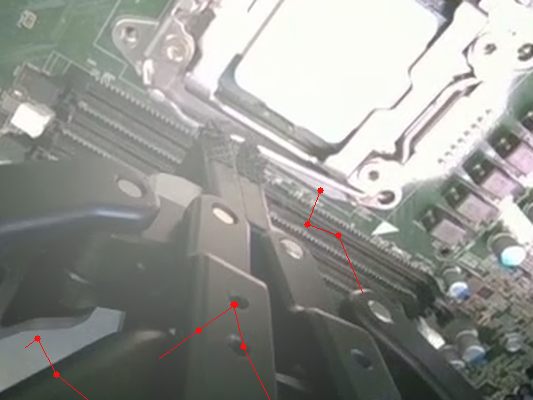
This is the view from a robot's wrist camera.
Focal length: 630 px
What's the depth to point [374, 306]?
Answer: Around 12.3 centimeters
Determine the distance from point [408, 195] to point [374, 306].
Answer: Around 9.0 centimeters
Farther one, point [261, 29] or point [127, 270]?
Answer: Point [261, 29]
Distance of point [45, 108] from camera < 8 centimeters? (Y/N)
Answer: N
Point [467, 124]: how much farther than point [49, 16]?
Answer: Around 3.1 centimeters
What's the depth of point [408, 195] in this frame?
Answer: Around 20.7 centimeters
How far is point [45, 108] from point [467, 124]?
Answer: Around 12.2 centimeters
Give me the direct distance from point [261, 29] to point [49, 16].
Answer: Around 5.7 centimeters
